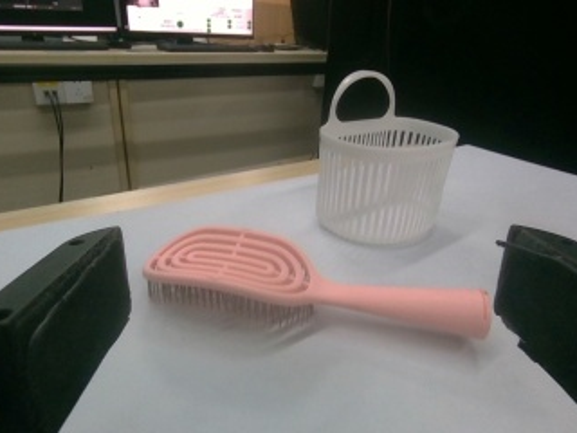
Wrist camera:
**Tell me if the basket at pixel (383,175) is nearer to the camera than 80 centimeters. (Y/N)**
Y

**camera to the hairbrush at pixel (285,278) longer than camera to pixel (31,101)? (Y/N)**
N

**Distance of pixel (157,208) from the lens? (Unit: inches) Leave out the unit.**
15.7

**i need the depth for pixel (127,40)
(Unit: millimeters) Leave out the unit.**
1570

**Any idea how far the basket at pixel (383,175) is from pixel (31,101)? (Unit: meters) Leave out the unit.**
1.260

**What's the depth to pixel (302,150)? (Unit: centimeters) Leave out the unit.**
197.1

